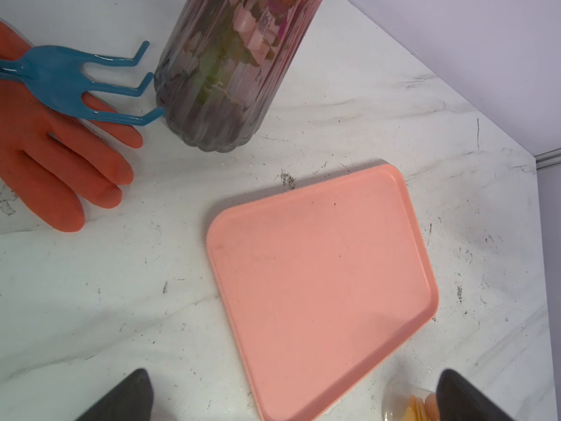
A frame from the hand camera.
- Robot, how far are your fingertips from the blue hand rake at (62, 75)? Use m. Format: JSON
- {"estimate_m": 0.280}
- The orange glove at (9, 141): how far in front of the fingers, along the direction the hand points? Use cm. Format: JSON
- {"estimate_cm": 14.1}
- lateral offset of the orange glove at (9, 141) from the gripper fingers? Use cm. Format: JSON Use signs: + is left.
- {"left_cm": 20.4}
